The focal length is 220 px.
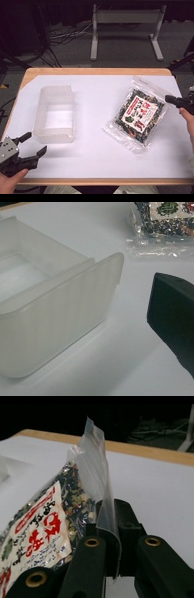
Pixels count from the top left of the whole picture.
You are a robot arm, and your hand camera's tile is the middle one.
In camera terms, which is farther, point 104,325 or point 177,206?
point 177,206

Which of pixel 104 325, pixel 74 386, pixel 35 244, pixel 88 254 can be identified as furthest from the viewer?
pixel 88 254

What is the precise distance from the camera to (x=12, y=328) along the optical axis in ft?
0.433

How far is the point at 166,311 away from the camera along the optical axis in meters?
0.097

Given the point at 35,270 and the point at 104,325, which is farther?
the point at 35,270

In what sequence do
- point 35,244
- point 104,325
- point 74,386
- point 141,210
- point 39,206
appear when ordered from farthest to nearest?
point 39,206 > point 141,210 > point 35,244 > point 104,325 > point 74,386

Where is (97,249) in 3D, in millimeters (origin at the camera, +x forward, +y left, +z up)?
(363, 0, 82)

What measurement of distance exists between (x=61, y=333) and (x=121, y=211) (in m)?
0.398

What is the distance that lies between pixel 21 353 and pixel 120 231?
326mm

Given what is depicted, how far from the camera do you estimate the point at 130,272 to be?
32.0 cm

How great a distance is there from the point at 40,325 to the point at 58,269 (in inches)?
5.50

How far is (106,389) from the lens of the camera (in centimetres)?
18.8

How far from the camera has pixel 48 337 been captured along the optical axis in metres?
0.171

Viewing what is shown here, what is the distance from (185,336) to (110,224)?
38.9 cm

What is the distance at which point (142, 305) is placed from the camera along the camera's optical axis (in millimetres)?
271

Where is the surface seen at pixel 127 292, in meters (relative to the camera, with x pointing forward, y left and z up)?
(0.286, -0.037, 0.008)

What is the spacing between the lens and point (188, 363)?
0.090 metres

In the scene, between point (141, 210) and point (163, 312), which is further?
point (141, 210)

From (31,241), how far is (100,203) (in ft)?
0.973

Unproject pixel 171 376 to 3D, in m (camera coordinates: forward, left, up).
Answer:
(0.206, -0.063, -0.068)

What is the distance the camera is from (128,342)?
22.8 centimetres

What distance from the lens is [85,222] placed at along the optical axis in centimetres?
44.0

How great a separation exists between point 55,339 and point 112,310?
9.5 centimetres
